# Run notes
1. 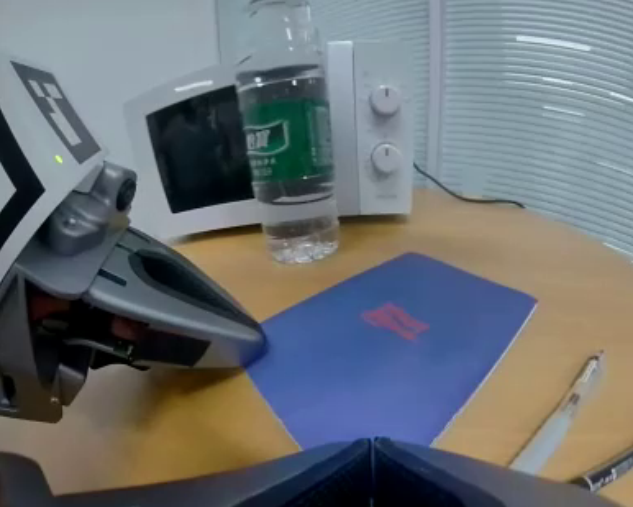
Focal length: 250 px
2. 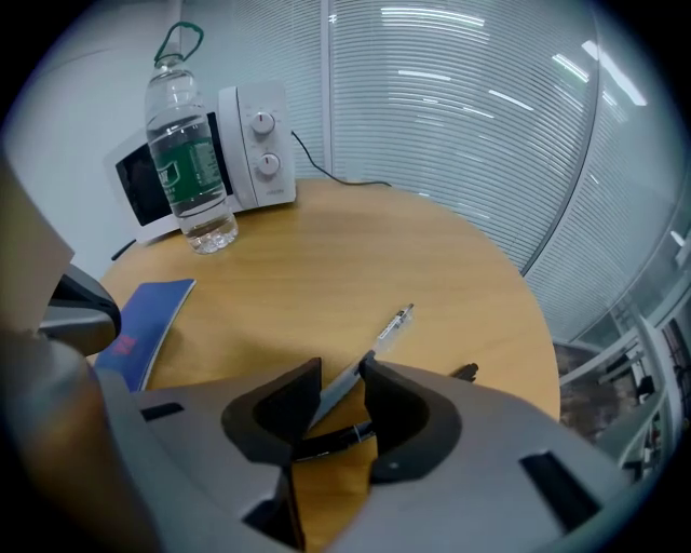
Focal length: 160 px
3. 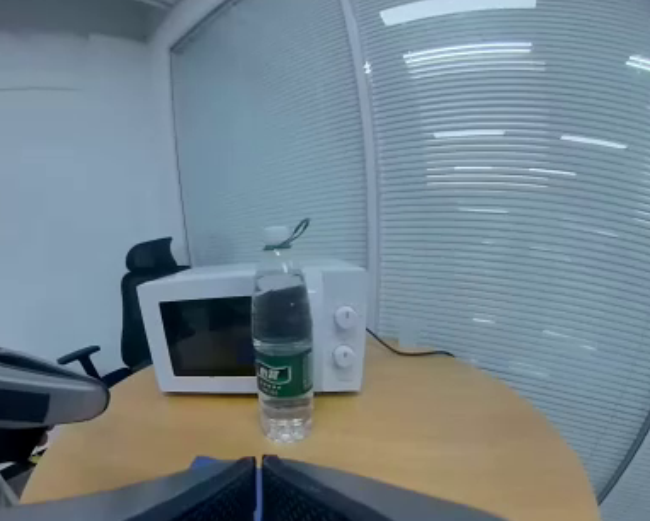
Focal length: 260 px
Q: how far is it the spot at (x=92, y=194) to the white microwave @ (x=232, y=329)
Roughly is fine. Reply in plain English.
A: roughly 1301mm
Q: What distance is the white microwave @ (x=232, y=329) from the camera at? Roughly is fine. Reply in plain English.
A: Estimated at 435mm.
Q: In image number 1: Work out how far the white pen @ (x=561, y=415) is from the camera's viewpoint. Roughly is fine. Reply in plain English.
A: Close to 68mm.
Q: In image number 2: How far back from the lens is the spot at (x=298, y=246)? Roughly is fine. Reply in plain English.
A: It's 222mm away.
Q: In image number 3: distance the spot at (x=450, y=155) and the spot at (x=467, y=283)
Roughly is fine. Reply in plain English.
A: Close to 379mm.
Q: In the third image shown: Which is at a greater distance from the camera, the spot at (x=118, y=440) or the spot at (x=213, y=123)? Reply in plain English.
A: The spot at (x=213, y=123) sits farther back.
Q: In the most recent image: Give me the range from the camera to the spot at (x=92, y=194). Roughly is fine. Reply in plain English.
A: Roughly 1043mm.
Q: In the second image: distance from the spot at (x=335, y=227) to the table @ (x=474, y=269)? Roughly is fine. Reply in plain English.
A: approx 221mm
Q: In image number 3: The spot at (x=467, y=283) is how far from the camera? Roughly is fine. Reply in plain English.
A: About 772mm from the camera.
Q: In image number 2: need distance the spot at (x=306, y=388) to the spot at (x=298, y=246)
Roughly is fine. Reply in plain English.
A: My estimate is 182mm.
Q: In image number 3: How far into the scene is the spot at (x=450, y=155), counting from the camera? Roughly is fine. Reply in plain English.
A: Close to 779mm.
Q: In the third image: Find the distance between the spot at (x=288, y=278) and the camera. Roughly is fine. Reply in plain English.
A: Depth: 327mm.
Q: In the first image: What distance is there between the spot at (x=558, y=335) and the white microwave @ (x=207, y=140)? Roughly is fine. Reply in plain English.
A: They're about 470mm apart.
